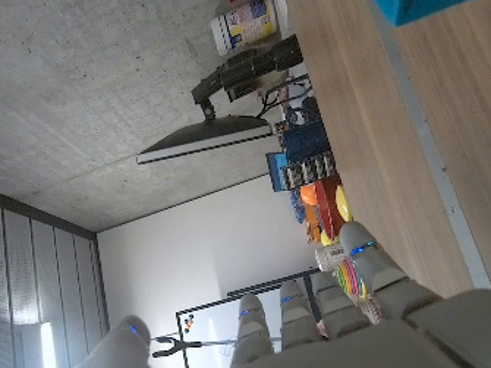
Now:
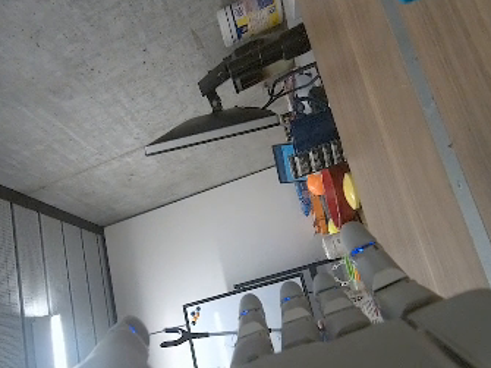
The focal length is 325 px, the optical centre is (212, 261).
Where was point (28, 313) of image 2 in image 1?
[18, 320]
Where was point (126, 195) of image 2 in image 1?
[120, 201]
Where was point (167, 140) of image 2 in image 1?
[161, 148]
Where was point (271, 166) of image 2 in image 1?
[266, 173]
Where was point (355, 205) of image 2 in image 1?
[347, 218]
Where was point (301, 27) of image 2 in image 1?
[294, 38]
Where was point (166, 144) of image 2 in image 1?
[160, 152]
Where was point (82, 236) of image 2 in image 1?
[75, 242]
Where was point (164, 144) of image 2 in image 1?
[159, 152]
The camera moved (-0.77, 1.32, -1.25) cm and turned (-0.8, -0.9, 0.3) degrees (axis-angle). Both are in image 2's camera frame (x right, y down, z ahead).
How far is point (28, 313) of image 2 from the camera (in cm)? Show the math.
Match in image 1: (18, 320)
Lens distortion: small
Without the rotation = (18, 320) rotated by (0.8, 0.9, -0.3) degrees = (26, 316)
Disparity in y = 316 − 313 = 3 px, too small to triangulate
Estimated depth ≈ 174.6 cm
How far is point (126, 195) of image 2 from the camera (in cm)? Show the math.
Match in image 1: (120, 201)
Lens distortion: small, but non-square pixels can throw off triangulation
Estimated depth ≈ 222.5 cm
